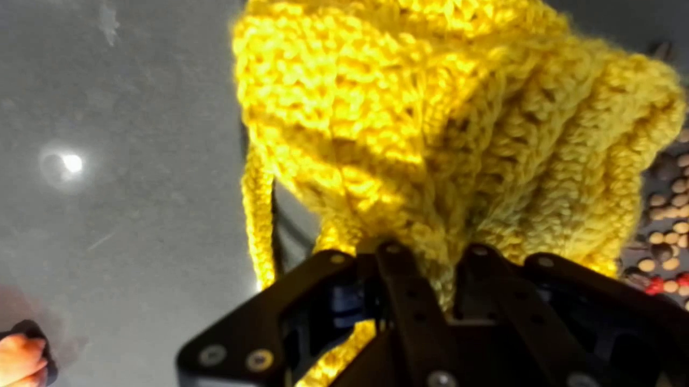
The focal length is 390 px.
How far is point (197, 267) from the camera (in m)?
0.213
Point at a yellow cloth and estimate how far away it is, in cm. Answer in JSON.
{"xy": [458, 125], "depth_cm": 12.6}
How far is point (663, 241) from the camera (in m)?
0.157
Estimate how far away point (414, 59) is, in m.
0.122
